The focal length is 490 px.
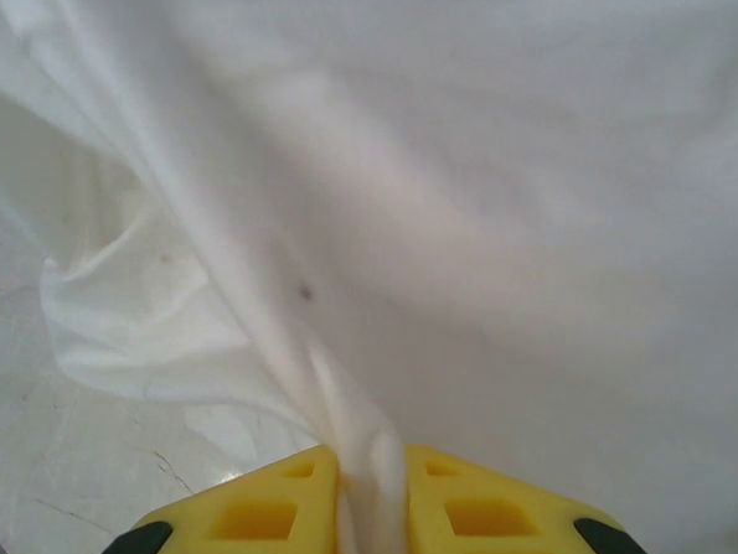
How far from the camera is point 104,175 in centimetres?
27.6

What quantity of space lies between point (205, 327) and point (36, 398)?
130 mm

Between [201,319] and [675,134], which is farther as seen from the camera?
[201,319]

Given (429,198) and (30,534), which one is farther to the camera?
(30,534)

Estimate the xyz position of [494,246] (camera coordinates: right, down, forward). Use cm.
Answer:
(4.3, -1.1, 16.7)

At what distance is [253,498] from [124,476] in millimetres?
194

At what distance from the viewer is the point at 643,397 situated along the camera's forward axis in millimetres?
153

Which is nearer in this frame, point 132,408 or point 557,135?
point 557,135

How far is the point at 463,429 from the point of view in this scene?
0.16 m

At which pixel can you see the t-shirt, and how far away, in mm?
[491,186], 172 mm

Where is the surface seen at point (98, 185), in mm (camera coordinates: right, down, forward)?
(-156, -53, 278)

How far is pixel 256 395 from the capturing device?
194 millimetres

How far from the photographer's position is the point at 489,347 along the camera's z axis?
6.50 inches

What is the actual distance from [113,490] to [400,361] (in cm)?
15.8

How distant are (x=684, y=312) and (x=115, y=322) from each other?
0.25 m

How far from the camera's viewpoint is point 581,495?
0.15 m

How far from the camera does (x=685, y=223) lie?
14.7 cm

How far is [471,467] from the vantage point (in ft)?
0.26
